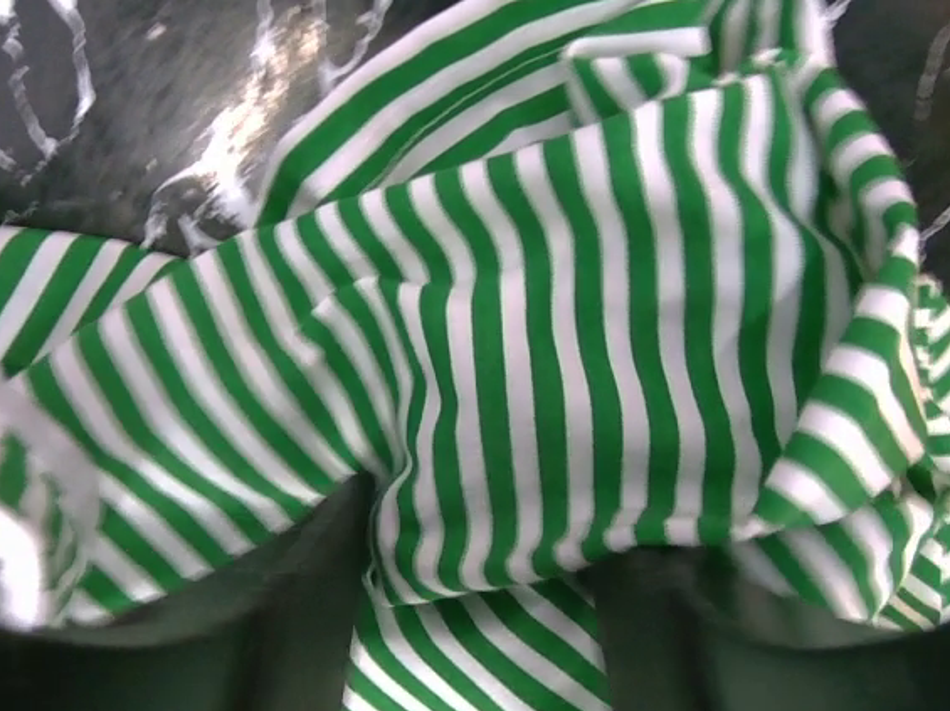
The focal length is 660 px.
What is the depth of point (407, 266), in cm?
12.6
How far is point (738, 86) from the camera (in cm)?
11.3
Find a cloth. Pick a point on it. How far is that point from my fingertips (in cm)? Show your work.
Where the fingertips would meet: pixel (474, 496), depth: about 14.9 cm
Cloth: pixel (574, 276), depth: about 12.0 cm
Forward = object depth - fingertip depth = 12.0 - 14.9 = -2.9 cm
Right of the fingertips: about 1.8 cm
Down from the fingertips: about -4.4 cm
Total distance = sqrt(forward^2 + right^2 + down^2) = sqrt((-2.9)^2 + 1.8^2 + (-4.4)^2) = 5.6 cm
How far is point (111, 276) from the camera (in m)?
0.138
